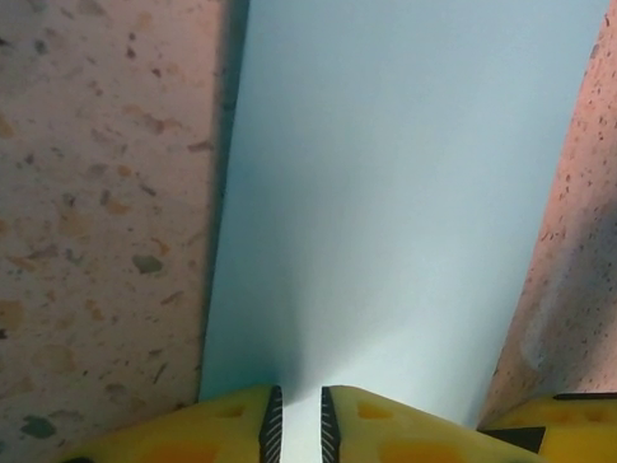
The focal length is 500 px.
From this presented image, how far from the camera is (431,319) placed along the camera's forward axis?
11.8 centimetres

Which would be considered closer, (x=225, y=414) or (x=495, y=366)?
(x=225, y=414)

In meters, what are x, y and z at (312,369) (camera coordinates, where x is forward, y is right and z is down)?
(0.097, 0.001, 0.027)

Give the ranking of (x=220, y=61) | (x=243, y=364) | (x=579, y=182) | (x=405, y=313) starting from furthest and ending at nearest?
(x=579, y=182), (x=405, y=313), (x=243, y=364), (x=220, y=61)

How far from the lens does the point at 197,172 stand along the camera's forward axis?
6.7 cm

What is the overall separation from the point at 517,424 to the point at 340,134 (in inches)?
5.11

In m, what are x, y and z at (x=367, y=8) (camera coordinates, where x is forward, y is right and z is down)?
(0.075, 0.009, -0.034)

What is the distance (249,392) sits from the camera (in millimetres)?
84

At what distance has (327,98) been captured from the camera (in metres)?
0.076

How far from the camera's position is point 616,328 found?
0.705 feet

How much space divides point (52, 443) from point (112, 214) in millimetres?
34

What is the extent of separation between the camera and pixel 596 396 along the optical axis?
0.573 feet

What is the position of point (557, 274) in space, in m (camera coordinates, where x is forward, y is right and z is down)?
(0.155, 0.077, 0.013)

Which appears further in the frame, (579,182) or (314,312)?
(579,182)

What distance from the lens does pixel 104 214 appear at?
0.061m

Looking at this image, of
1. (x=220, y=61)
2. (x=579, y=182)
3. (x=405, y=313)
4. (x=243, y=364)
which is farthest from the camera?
(x=579, y=182)

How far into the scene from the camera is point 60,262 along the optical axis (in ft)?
0.197

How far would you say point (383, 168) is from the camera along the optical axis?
89 millimetres

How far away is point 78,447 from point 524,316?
0.128m

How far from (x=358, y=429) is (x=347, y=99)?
5.0 cm

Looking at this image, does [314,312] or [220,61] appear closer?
[220,61]

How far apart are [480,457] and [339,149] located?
4.9 centimetres
